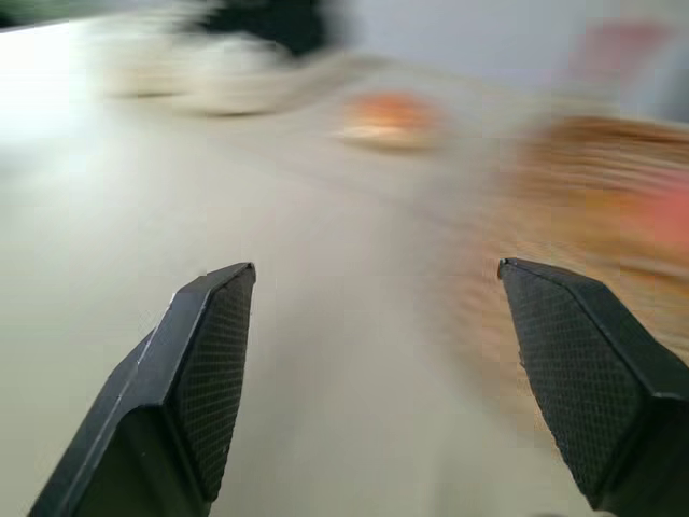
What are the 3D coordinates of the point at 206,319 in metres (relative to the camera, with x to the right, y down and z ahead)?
(-0.022, 0.010, 0.069)

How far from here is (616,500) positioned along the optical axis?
6.5cm

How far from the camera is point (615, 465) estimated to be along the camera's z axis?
0.208 ft

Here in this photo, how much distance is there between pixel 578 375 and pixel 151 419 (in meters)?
0.067

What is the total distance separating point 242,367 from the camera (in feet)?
0.289

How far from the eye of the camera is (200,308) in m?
0.071

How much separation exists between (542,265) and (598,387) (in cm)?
3.3

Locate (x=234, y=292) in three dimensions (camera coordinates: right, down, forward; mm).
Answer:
(-21, 7, 85)

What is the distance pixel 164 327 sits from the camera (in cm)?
6.8

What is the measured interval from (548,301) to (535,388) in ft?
0.063

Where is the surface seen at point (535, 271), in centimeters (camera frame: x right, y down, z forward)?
(4.1, 0.3, 8.8)

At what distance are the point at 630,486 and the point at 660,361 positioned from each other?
0.020 m

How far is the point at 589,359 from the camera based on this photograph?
0.222 ft

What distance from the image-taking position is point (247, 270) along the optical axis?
97 millimetres

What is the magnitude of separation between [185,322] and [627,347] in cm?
6.7

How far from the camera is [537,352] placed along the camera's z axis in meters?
0.085

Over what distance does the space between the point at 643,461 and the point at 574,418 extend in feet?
0.041

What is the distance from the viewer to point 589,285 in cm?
7.5
